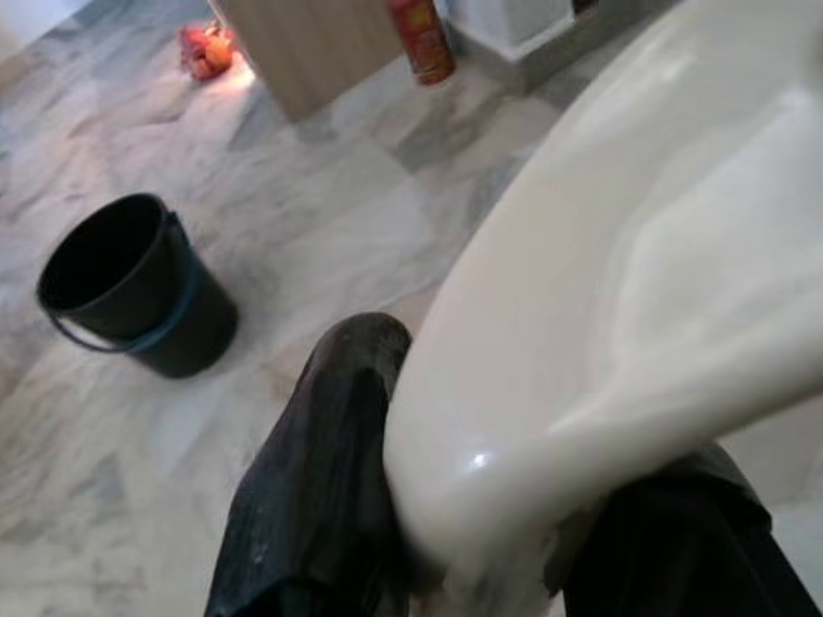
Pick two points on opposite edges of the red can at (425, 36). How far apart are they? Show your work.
Actual size ≈ 9.0 cm
Endpoints: (405, 45), (443, 29)
Apparent size = √((443 - 405)² + (45 - 29)²) = 41 px
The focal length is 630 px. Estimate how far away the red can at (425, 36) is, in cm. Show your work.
Distance = focal length · actual size / apparent size = 630 · 9.0 / 41 = 138.3 cm
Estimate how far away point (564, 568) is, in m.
0.07
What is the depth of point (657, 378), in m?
0.06
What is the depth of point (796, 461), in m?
0.81
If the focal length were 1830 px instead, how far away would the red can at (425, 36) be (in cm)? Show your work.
Distance = focal length · actual size / apparent size = 1830 · 9.0 / 41 = 401.7 cm
